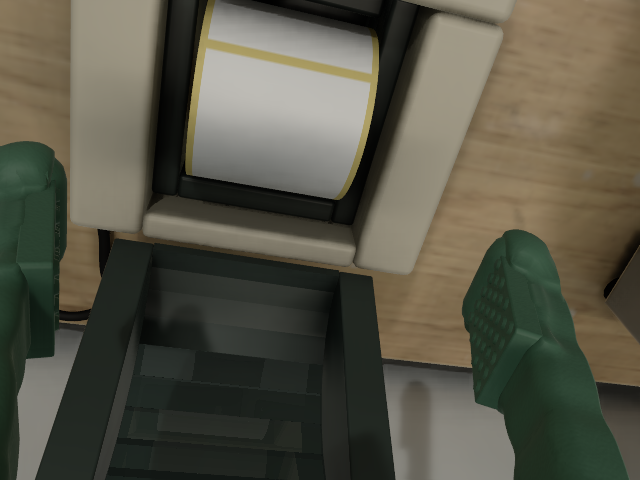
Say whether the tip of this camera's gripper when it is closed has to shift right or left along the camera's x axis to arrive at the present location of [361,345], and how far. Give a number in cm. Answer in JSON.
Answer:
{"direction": "right", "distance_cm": 2.5}

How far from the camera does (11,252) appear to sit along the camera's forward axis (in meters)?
0.091

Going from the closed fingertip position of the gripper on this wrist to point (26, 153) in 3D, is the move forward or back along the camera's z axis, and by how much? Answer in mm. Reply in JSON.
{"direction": "back", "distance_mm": 27}

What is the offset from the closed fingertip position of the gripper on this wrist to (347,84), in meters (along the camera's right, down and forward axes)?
(0.018, -0.055, 0.060)

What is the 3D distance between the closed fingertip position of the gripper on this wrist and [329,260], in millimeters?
107

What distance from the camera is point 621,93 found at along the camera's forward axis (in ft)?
0.952

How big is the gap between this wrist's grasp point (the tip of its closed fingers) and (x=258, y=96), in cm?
7.6

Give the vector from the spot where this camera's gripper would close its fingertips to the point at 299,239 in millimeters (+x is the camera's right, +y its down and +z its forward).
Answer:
(0, 0, 100)

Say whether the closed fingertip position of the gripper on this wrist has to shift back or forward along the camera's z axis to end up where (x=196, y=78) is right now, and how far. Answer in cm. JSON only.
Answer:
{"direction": "forward", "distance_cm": 5.1}

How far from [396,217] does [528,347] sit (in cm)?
12.9

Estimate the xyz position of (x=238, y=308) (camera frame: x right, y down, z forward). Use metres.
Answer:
(-0.036, 0.030, 0.241)

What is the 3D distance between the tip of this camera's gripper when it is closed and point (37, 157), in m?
0.057

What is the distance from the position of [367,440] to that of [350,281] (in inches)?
2.82

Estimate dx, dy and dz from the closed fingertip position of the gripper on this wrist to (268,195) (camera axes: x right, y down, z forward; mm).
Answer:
(-14, -19, 107)

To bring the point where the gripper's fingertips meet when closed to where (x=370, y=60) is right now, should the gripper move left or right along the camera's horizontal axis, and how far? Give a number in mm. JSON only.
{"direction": "right", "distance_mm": 27}

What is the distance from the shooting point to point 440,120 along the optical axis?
21.1cm

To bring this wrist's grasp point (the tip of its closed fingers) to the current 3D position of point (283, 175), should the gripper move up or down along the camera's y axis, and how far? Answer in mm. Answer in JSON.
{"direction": "up", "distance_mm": 25}

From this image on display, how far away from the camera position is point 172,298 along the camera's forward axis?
9.27 inches

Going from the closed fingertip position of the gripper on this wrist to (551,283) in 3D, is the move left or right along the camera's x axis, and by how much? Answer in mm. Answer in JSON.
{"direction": "right", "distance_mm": 62}

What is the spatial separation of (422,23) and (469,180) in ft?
0.418
